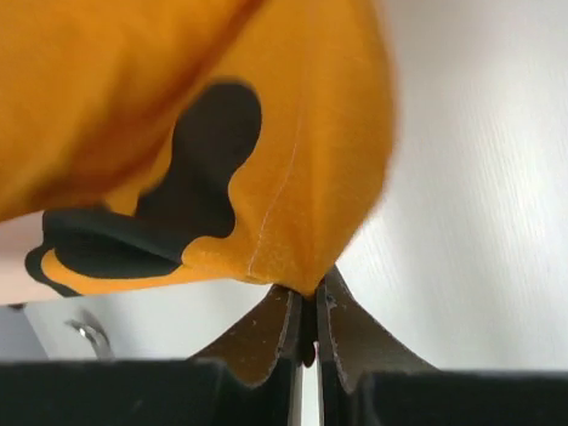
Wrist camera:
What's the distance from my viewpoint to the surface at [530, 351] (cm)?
36.3 centimetres

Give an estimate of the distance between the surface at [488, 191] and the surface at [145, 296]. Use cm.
45.1 centimetres

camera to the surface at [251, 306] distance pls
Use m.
0.519 metres

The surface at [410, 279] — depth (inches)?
15.7 inches

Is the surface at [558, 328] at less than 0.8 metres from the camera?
yes

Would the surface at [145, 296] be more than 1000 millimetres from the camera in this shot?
no

